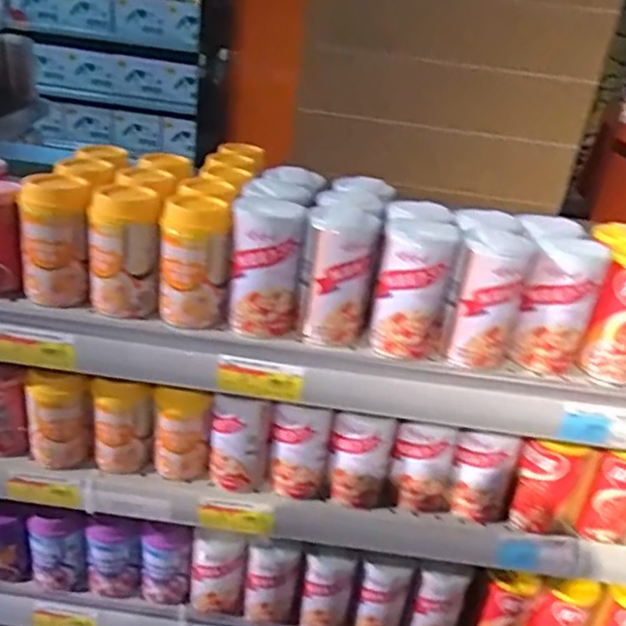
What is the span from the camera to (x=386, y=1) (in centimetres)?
97.7

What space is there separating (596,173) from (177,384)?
920 millimetres

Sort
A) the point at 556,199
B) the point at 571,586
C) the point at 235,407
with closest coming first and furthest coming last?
the point at 235,407, the point at 571,586, the point at 556,199

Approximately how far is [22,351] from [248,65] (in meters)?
0.769

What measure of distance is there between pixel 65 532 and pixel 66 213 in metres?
0.392

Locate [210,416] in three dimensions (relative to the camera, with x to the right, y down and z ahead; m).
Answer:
(-0.109, 0.110, 0.658)

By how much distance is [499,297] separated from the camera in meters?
0.540

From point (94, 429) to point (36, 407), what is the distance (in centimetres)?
6.5

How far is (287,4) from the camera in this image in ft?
3.763

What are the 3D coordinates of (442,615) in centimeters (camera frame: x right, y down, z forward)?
(15.1, 35.4, 72.2)

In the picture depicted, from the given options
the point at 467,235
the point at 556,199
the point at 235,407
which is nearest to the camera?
the point at 467,235

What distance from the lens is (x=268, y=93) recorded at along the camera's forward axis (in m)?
1.204

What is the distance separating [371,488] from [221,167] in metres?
0.402

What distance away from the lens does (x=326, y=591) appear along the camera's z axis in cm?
71.7

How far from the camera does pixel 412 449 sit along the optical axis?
2.115 feet

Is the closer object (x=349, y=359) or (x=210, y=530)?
(x=349, y=359)

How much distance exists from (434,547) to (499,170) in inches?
23.77

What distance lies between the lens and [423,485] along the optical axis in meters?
0.655

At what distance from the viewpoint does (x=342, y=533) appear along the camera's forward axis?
0.664 m

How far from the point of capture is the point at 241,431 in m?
0.642

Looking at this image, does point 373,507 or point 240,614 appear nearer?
point 373,507

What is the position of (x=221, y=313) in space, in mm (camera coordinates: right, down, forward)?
(-87, 0, 587)

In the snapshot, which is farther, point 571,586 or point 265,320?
point 571,586
